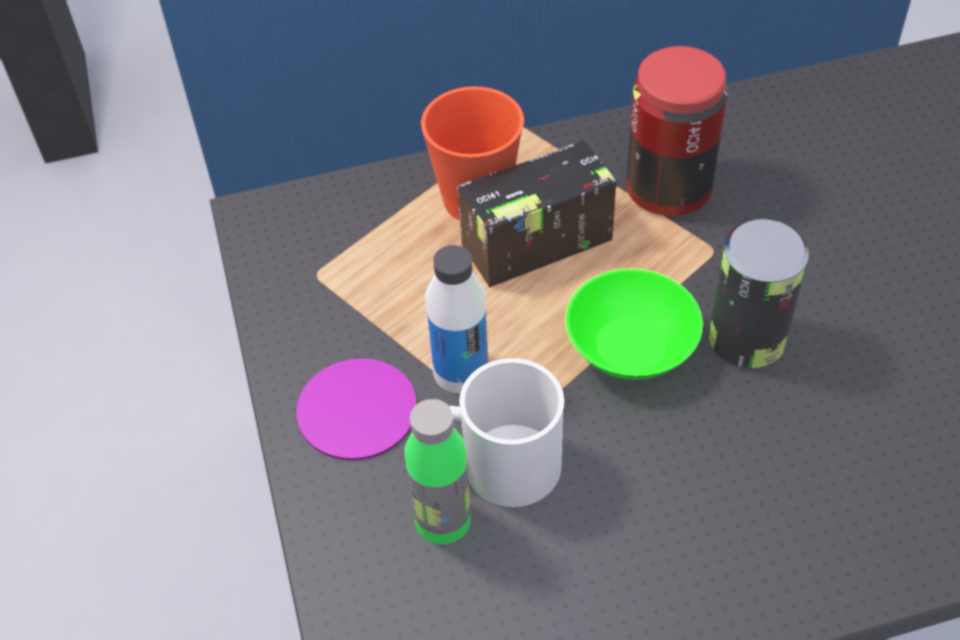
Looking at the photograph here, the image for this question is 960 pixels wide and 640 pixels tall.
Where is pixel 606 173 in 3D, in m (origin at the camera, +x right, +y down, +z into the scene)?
(0.112, -0.130, 1.107)

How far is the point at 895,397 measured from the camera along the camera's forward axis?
1.042 m

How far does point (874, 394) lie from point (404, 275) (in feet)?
1.390

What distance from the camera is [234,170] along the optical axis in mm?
1657

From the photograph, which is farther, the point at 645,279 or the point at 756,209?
the point at 756,209

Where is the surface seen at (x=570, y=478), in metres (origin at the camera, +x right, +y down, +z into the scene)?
(0.073, 0.127, 1.004)

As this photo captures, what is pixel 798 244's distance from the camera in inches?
38.93

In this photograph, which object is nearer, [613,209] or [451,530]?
[451,530]

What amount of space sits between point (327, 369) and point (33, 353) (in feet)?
4.136

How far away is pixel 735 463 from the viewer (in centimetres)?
100.7

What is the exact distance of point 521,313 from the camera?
111.1 cm

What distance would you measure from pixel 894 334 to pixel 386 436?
1.467 ft

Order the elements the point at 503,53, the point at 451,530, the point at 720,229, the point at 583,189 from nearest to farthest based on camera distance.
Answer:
the point at 451,530, the point at 583,189, the point at 720,229, the point at 503,53

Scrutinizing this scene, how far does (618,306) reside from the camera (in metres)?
1.099

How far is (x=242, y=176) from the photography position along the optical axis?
1668mm

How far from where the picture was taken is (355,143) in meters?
1.680

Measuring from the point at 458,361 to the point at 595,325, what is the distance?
0.455ft
